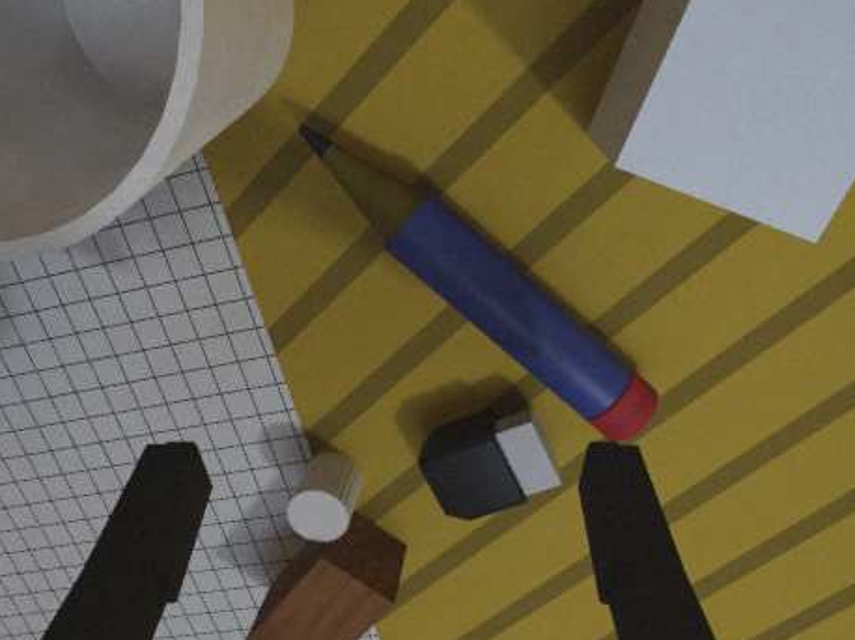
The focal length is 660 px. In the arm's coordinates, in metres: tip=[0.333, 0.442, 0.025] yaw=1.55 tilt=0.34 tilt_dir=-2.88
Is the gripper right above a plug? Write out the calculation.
Plug: at (488, 463)
Going straight down, the gripper lands at: (424, 356)
Error right in the picture ≈ 0.020 m
Error up in the picture ≈ -0.025 m
Picture right, in the arm's axes = (cos(yaw), sin(yaw)) = (cos(1.55), sin(1.55)) = (0.021, 1.000)
Picture up, in the arm's axes = (-sin(yaw), cos(yaw)) = (-1.000, 0.021)
Move = error right × picture right + error up × picture up = 0.020 × (0.021, 1.000) + (-0.025) × (-1.000, 0.021) = (0.025, 0.019) m
Goal = tip + move = (0.333, 0.442) + (0.025, 0.019) = (0.358, 0.461) m
Distance to move = √(0.025² + 0.019²) = 0.031 m
Lined up (within 0.02 m)? 0.031 ≥ 0.02, so no
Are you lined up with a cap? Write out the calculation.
Cap: at (325, 497)
Going straight down, the gripper lands at: (424, 356)
Error right in the picture ≈ -0.026 m
Error up in the picture ≈ -0.037 m
Picture right, in the arm's axes = (cos(yaw), sin(yaw)) = (cos(1.55), sin(1.55)) = (0.021, 1.000)
Picture up, in the arm's axes = (-sin(yaw), cos(yaw)) = (-1.000, 0.021)
Move = error right × picture right + error up × picture up = -0.026 × (0.021, 1.000) + (-0.037) × (-1.000, 0.021) = (0.036, -0.027) m
Goal = tip + move = (0.333, 0.442) + (0.036, -0.027) = (0.369, 0.415) m
Distance to move = √(0.036² + (-0.027)²) = 0.045 m
Lined up (within 0.02 m)? 0.045 ≥ 0.02, so no
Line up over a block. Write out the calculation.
Block: at (329, 599)
Going straight down, the gripper lands at: (424, 356)
Error right in the picture ≈ -0.026 m
Error up in the picture ≈ -0.070 m
Picture right, in the arm's axes = (cos(yaw), sin(yaw)) = (cos(1.55), sin(1.55)) = (0.021, 1.000)
Picture up, in the arm's axes = (-sin(yaw), cos(yaw)) = (-1.000, 0.021)
Move = error right × picture right + error up × picture up = -0.026 × (0.021, 1.000) + (-0.070) × (-1.000, 0.021) = (0.069, -0.027) m
Goal = tip + move = (0.333, 0.442) + (0.069, -0.027) = (0.402, 0.415) m
Distance to move = √(0.069² + (-0.027)²) = 0.074 m
Lined up already (within 0.02 m)? 0.074 ≥ 0.02, so no
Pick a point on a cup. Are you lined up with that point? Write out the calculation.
Cup: at (45, 47)
Going straight down, the gripper lands at: (424, 356)
Error right in the picture ≈ -0.087 m
Error up in the picture ≈ 0.082 m
Picture right, in the arm's axes = (cos(yaw), sin(yaw)) = (cos(1.55), sin(1.55)) = (0.021, 1.000)
Picture up, in the arm's axes = (-sin(yaw), cos(yaw)) = (-1.000, 0.021)
Move = error right × picture right + error up × picture up = -0.087 × (0.021, 1.000) + 0.082 × (-1.000, 0.021) = (-0.084, -0.085) m
Goal = tip + move = (0.333, 0.442) + (-0.084, -0.085) = (0.249, 0.357) m
Distance to move = √((-0.084)² + (-0.085)²) = 0.120 m
Lined up (within 0.02 m)? 0.120 ≥ 0.02, so no
